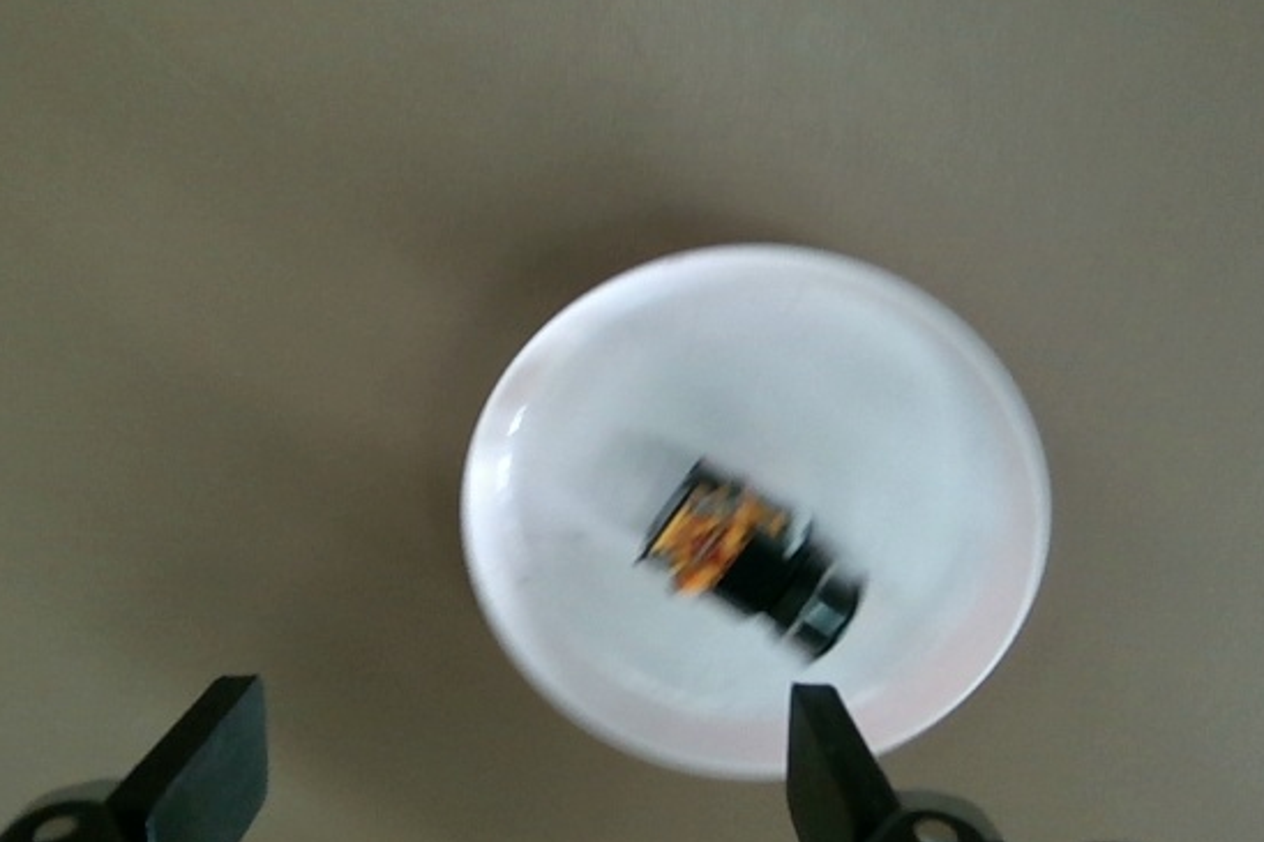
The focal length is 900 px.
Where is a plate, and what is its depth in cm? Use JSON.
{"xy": [889, 400], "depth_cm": 28.0}
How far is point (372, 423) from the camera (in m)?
0.317
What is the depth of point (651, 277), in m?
0.273
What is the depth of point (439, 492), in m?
0.321
